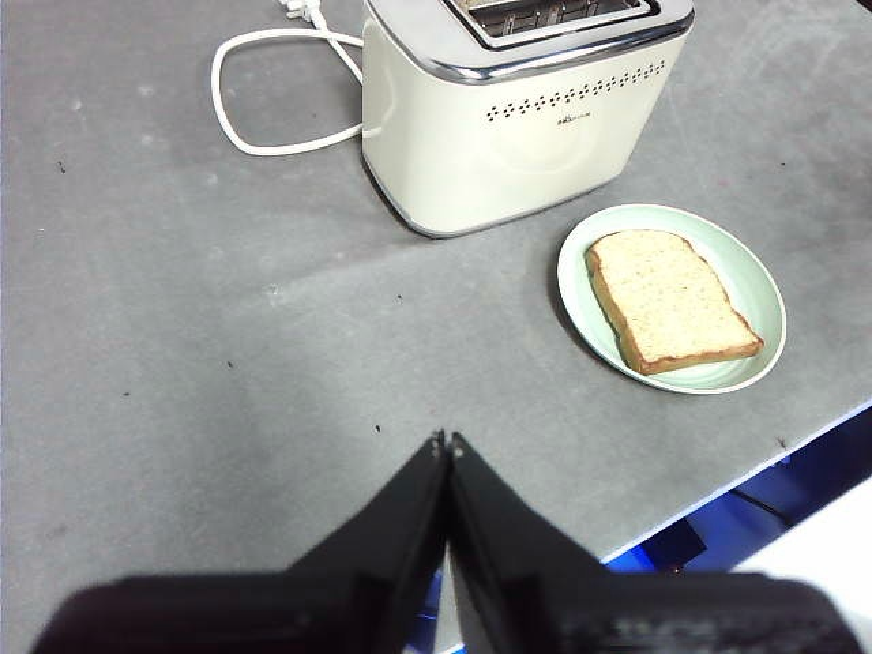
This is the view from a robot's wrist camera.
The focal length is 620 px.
Question: Is the breadth of the plate at pixel <750, 285> smaller than 20 inches?
Answer: yes

Question: What distance is the toaster at pixel <507, 108> from the camera at?
Answer: 17.5 inches

